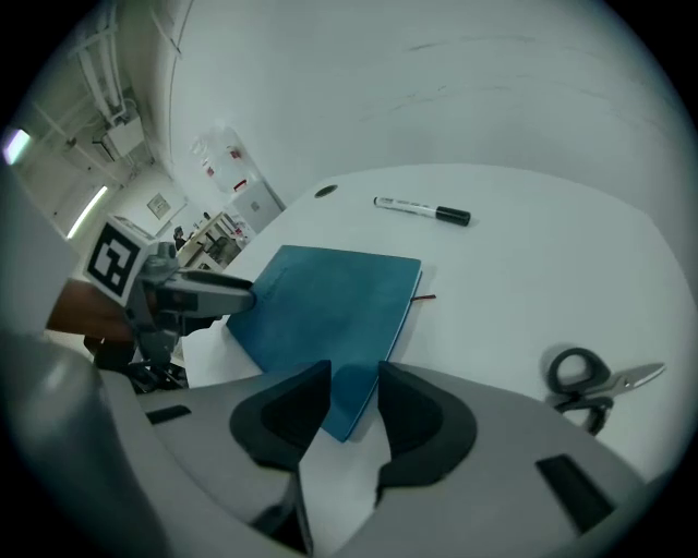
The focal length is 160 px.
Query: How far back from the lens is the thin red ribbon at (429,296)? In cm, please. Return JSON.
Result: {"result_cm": 13.4}
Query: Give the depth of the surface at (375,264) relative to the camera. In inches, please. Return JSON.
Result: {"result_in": 6.0}
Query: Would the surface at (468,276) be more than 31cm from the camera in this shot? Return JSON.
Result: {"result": false}
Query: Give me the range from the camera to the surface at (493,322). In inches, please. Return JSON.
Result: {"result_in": 4.0}
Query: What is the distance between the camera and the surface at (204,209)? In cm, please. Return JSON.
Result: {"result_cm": 281.2}
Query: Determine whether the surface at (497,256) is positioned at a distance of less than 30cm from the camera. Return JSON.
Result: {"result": true}
